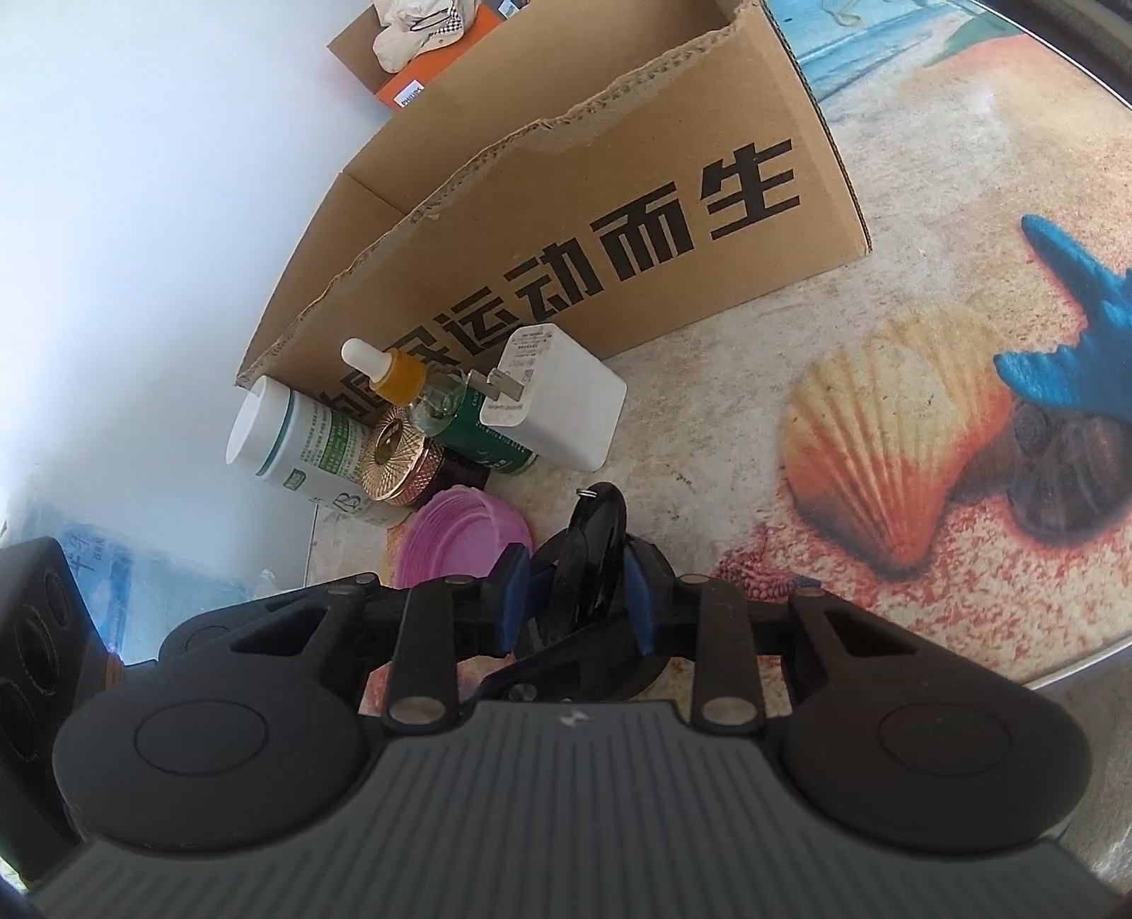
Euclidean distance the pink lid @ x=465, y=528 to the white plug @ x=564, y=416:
0.086 m
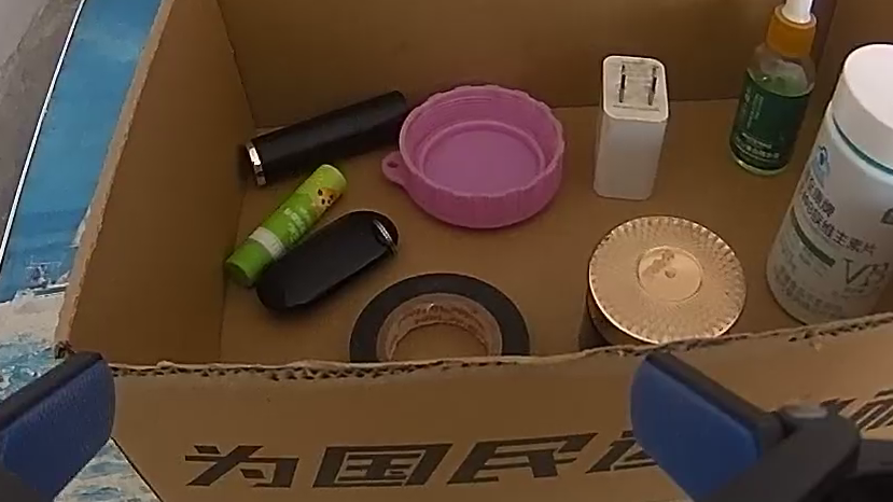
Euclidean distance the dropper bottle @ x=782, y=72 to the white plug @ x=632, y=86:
0.070 m
